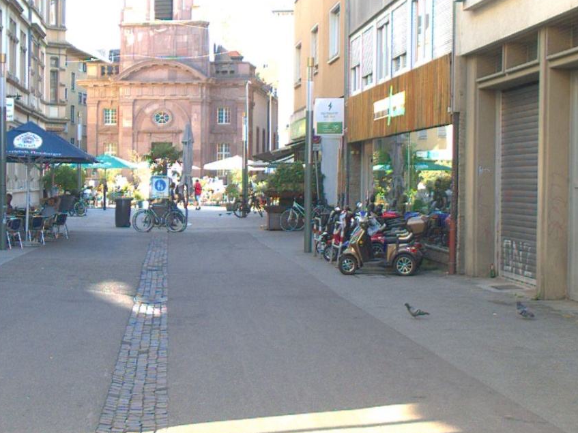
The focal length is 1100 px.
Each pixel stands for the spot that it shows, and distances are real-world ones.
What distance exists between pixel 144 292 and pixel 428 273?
5583 mm

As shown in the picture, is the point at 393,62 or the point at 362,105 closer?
the point at 393,62

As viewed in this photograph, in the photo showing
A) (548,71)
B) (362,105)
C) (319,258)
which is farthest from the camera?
(362,105)

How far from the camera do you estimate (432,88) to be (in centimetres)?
2159

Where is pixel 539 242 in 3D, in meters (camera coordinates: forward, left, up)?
(16.03, -3.50, -0.34)

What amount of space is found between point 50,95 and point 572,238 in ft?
144

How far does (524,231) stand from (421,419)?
36.3 ft

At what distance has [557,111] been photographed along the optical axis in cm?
1586

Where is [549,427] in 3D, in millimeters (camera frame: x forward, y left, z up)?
(7535, -1707, -1325)

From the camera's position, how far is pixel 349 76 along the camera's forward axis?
31580 mm

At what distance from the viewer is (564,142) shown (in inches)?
625

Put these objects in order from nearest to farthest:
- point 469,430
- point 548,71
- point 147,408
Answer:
point 469,430 → point 147,408 → point 548,71

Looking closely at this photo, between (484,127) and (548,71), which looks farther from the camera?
(484,127)

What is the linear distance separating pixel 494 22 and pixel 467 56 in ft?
6.25

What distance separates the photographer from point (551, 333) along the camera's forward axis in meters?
12.5

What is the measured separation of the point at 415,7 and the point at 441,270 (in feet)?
19.2

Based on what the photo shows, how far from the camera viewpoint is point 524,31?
16652mm

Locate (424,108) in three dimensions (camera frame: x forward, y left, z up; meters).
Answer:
(22.27, -2.66, 2.05)

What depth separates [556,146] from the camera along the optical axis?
1589 centimetres

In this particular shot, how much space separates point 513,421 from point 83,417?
292cm

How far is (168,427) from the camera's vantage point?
24.5 ft

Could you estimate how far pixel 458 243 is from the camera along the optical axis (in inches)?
788

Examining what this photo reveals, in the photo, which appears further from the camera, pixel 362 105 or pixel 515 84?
pixel 362 105
